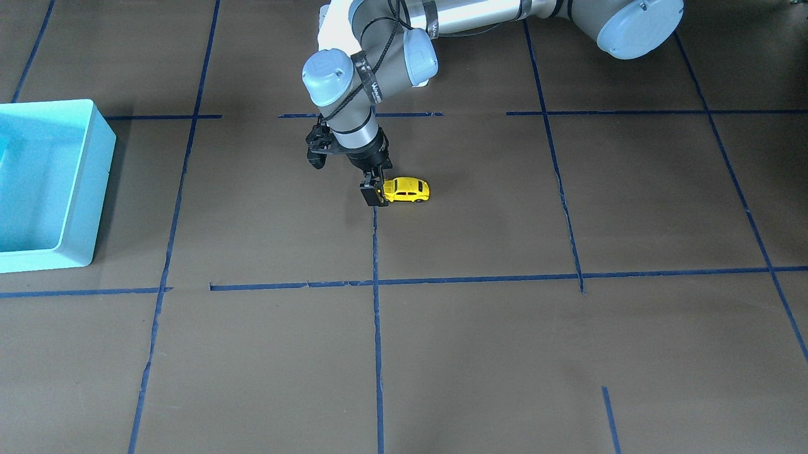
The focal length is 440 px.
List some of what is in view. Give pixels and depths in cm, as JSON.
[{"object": "turquoise plastic bin", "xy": [57, 157], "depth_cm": 91.0}]
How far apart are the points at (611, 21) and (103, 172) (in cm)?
96.9
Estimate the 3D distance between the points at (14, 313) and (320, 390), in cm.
56.8
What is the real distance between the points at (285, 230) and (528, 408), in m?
0.562
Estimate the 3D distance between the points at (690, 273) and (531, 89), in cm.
53.4
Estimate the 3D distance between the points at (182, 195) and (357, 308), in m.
0.430
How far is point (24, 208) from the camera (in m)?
0.853
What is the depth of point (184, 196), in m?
0.888
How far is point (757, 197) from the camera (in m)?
0.957
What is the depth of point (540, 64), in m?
1.075
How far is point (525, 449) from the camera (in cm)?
72.7
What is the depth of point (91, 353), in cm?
76.0
